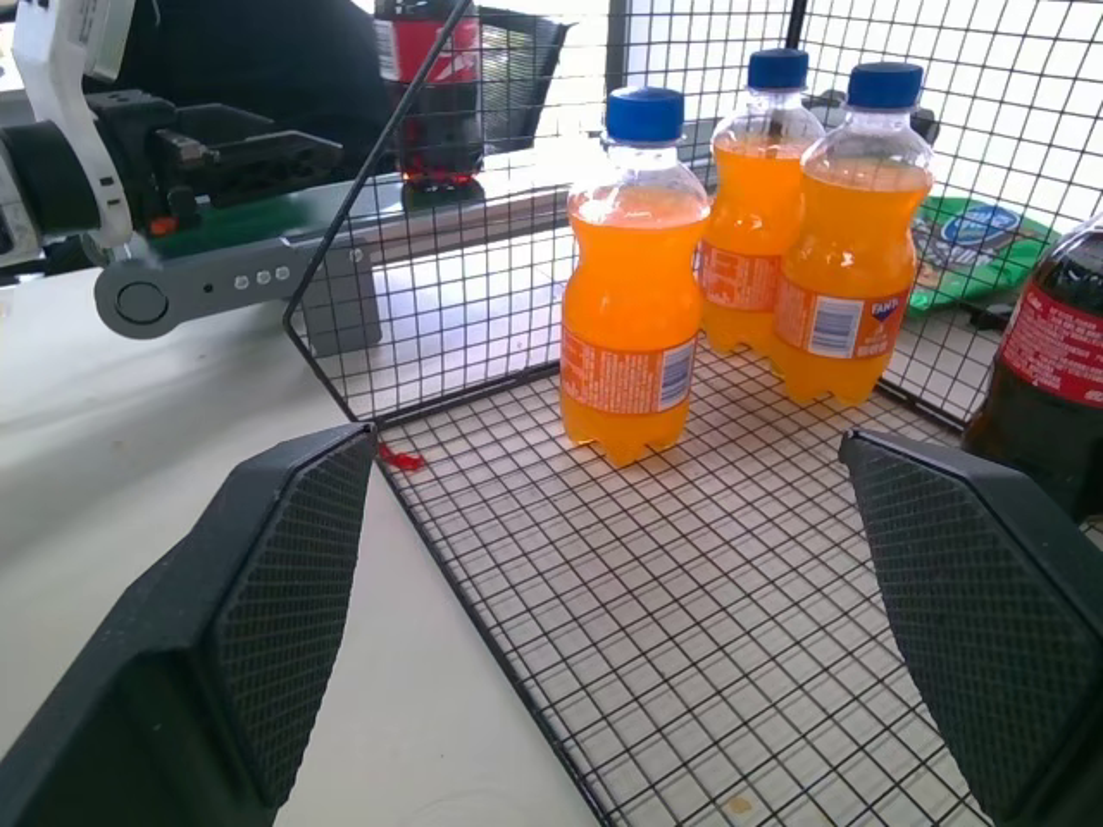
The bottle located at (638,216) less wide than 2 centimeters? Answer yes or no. no
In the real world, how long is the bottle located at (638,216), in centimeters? 16.1 centimeters
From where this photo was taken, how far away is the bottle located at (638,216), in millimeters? 266 millimeters
